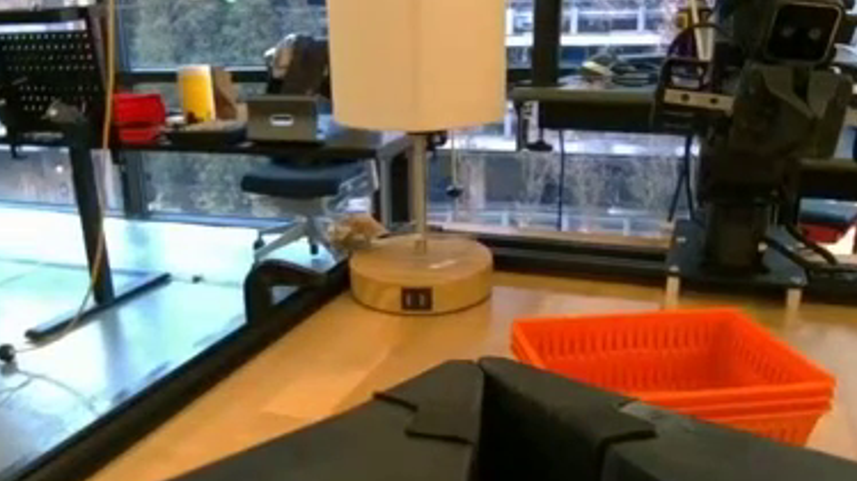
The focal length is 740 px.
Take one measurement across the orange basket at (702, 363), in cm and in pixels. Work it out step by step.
True span ≈ 15.7 cm
Edge pixels: (552, 318), (832, 396)
Span in the image = √((832 - 552)² + (396 - 318)²) = 291 px
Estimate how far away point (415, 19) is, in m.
0.587
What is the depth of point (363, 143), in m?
2.093
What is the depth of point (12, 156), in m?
4.070
